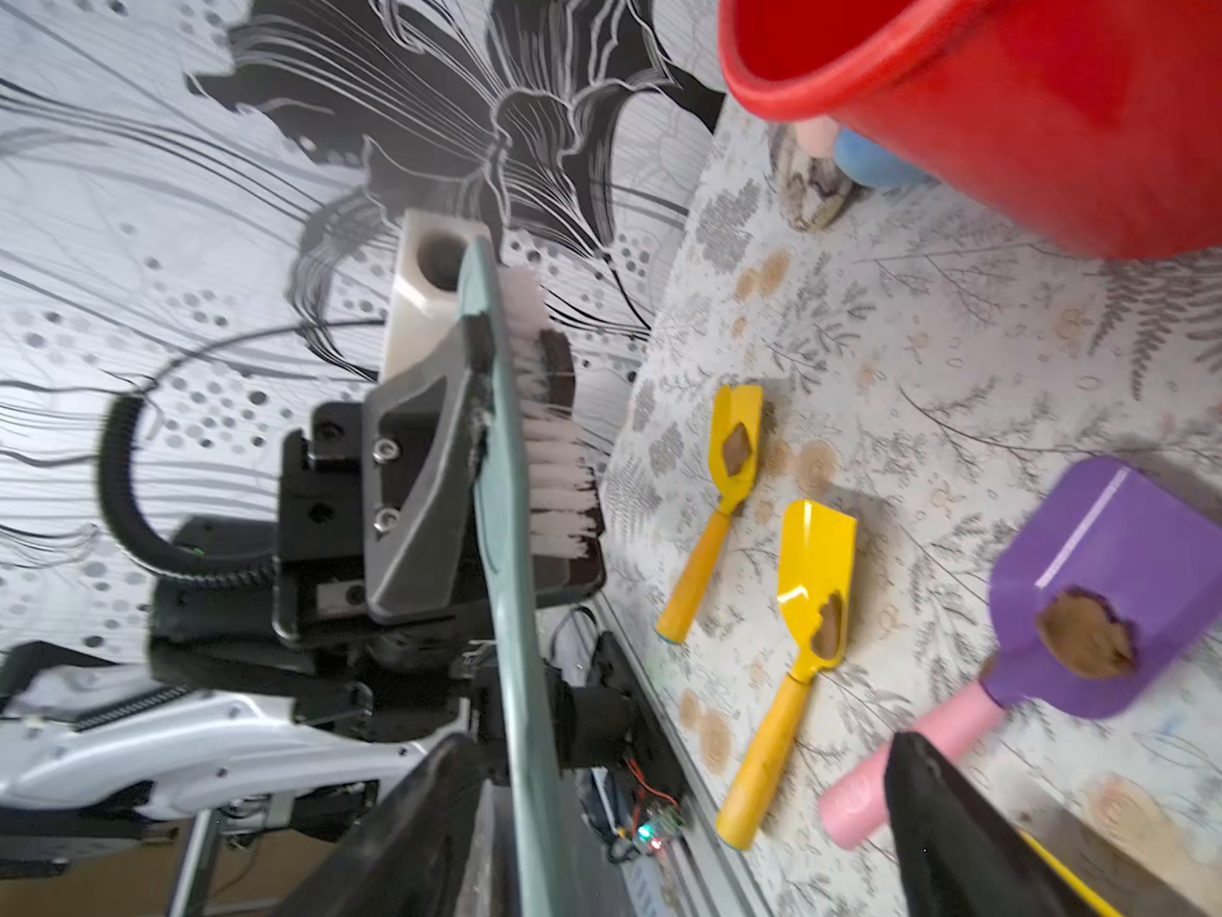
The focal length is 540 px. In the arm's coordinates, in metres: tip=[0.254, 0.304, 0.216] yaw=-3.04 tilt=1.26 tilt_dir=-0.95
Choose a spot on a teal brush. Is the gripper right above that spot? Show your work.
Teal brush: pixel (548, 478)
Spot straight below the gripper: (1164, 775)
Gap right in the picture ~ -0.029 m
Gap up in the picture ~ 0.059 m
Picture right, in the arm's axes = (cos(yaw), sin(yaw)) = (cos(-3.04), sin(-3.04)) = (-0.995, -0.101)
Picture up, in the arm's axes = (-sin(yaw), cos(yaw)) = (0.101, -0.995)
Move = gap right * picture right + gap up * picture up = -0.029 * (-0.995, -0.101) + 0.059 * (0.101, -0.995) = (0.035, -0.056) m
Goal = tip + move = (0.254, 0.304) + (0.035, -0.056) = (0.289, 0.248) m
Distance to move = sqrt(0.035**2 + (-0.056)**2) = 0.066 m
Lined up (within 0.02 m)? 0.066 >= 0.02, so no
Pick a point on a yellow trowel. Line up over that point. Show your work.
Yellow trowel: pixel (739, 402)
Spot straight below the gripper: (1164, 775)
Gap right in the picture ~ -0.189 m
Gap up in the picture ~ 0.248 m
Picture right, in the arm's axes = (cos(yaw), sin(yaw)) = (cos(-3.04), sin(-3.04)) = (-0.995, -0.101)
Picture up, in the arm's axes = (-sin(yaw), cos(yaw)) = (0.101, -0.995)
Move = gap right * picture right + gap up * picture up = -0.189 * (-0.995, -0.101) + 0.248 * (0.101, -0.995) = (0.213, -0.228) m
Goal = tip + move = (0.254, 0.304) + (0.213, -0.228) = (0.467, 0.076) m
Distance to move = sqrt(0.213**2 + (-0.228)**2) = 0.312 m
Lined up before the move (within 0.02 m)? 0.312 >= 0.02, so no
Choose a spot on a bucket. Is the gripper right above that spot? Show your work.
Bucket: pixel (1147, 116)
Spot straight below the gripper: (1164, 775)
Gap right in the picture ~ 0.088 m (as if seen from straight overhead; perspective puts the point's pixel left of the landing spot)
Gap up in the picture ~ 0.150 m
Picture right, in the arm's axes = (cos(yaw), sin(yaw)) = (cos(-3.04), sin(-3.04)) = (-0.995, -0.101)
Picture up, in the arm's axes = (-sin(yaw), cos(yaw)) = (0.101, -0.995)
Move = gap right * picture right + gap up * picture up = 0.088 * (-0.995, -0.101) + 0.150 * (0.101, -0.995) = (-0.072, -0.158) m
Goal = tip + move = (0.254, 0.304) + (-0.072, -0.158) = (0.182, 0.146) m
Distance to move = sqrt((-0.072)**2 + (-0.158)**2) = 0.174 m
Lined up (within 0.02 m)? 0.174 >= 0.02, so no
